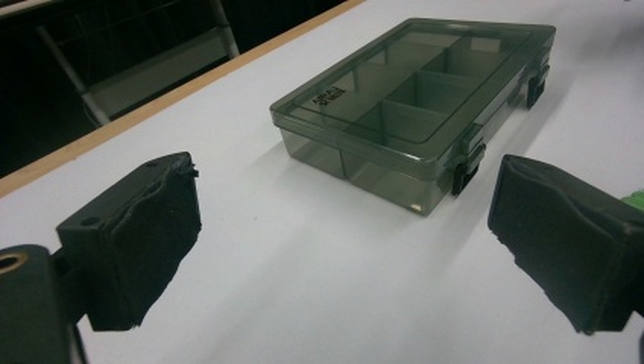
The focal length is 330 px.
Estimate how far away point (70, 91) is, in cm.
137.8
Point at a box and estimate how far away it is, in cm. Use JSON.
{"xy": [392, 120], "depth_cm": 20.9}
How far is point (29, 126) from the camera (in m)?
1.319
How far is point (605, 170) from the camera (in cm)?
19.9
